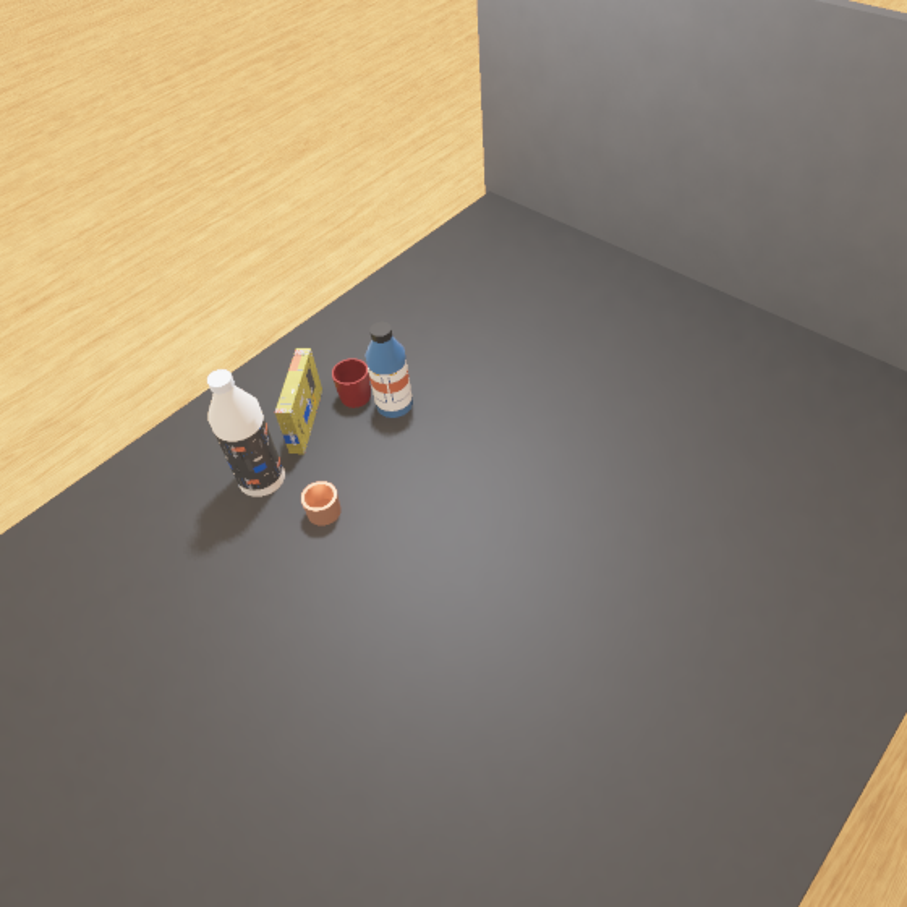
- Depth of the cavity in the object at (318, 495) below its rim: 34 mm
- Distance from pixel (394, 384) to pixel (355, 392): 75 mm
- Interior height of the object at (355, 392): 53 mm
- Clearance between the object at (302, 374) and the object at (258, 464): 22 mm
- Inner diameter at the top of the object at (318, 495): 40 mm
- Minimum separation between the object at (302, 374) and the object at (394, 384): 90 mm
